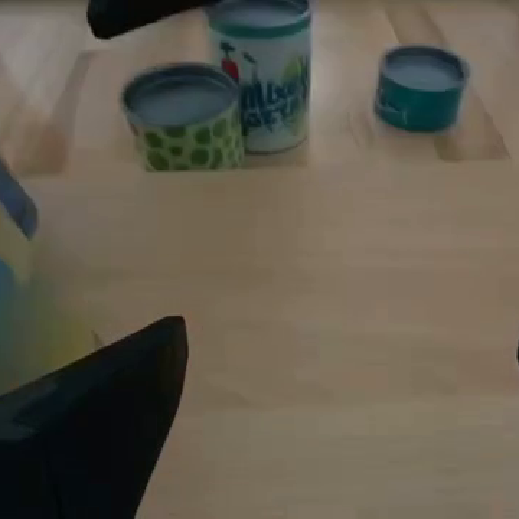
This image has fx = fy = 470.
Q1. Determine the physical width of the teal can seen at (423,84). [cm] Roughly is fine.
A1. Just about 6 cm.

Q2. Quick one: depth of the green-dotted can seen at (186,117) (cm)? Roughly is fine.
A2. 26 cm, roughly.

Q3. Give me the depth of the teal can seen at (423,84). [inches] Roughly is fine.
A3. 13 in, roughly.

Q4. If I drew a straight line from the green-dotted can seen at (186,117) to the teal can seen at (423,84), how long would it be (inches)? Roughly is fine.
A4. About 6 in apart.

